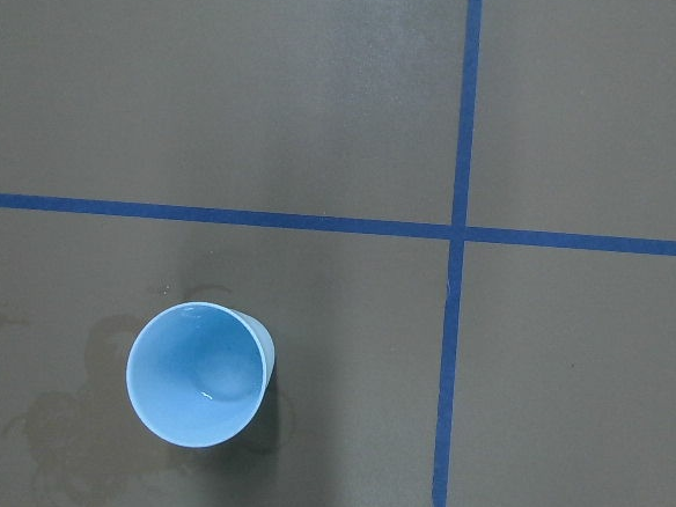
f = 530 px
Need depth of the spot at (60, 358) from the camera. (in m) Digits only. 0.376
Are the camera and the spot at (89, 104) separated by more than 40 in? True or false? false
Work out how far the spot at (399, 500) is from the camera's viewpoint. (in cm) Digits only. 35.9
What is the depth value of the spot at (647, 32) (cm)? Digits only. 36.3
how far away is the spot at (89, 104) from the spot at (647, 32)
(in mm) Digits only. 392
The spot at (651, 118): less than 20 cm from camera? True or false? false
